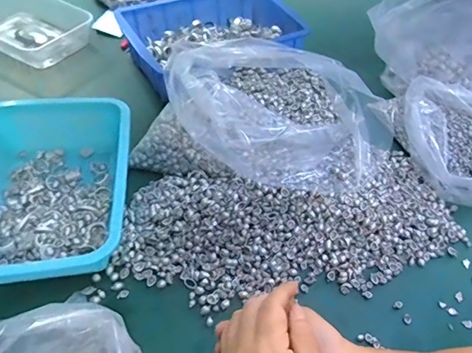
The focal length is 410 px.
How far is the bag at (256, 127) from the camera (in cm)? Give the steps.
Endpoints: (164, 82), (392, 145)
True size ≈ 35.0 cm
Size in pixels = √((392 - 164)² + (145 - 82)²) = 237 px
Distance from the camera = focal length × true size / size in pixels = 410 × 35.0 / 237 = 60.5 cm
